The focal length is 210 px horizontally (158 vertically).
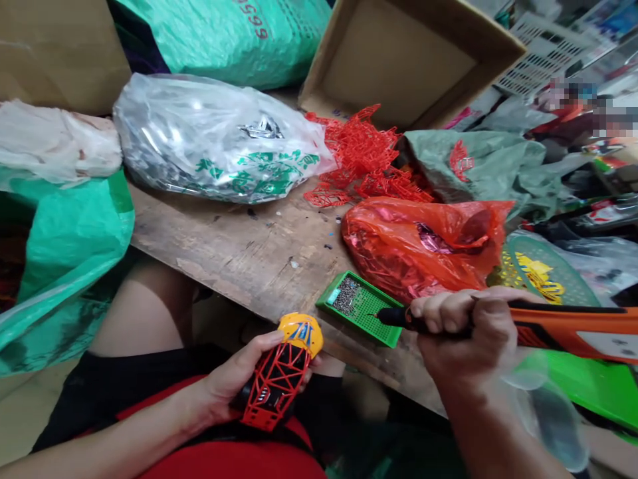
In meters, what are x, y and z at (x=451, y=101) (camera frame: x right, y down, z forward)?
(0.364, -0.509, 0.631)

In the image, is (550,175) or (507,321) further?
(550,175)

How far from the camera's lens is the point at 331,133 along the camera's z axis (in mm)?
495

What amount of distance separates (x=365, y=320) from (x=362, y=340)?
4.1 centimetres

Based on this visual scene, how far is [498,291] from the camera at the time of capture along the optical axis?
0.614ft

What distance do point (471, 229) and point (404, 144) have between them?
11.94 inches

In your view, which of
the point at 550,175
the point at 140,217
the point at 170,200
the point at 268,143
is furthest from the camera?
the point at 550,175

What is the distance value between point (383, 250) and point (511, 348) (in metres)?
0.238

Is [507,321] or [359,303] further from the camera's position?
[359,303]

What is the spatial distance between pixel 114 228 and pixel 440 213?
509 millimetres

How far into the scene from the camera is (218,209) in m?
0.348

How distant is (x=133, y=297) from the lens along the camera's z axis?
0.956ft

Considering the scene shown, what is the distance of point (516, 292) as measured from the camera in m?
0.185

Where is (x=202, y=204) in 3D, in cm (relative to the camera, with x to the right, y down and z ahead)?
(-19.9, -7.9, 33.8)

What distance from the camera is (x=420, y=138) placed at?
50.4cm

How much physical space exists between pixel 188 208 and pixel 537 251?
0.845 m

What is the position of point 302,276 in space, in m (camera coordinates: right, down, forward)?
(-0.029, 0.083, 0.350)

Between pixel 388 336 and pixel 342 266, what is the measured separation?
159 millimetres

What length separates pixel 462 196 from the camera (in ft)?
1.696

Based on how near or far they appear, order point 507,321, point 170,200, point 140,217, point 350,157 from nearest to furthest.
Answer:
point 507,321
point 140,217
point 170,200
point 350,157

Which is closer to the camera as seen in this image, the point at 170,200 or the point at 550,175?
the point at 170,200

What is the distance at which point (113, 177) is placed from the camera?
0.270 meters

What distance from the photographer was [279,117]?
0.408 m
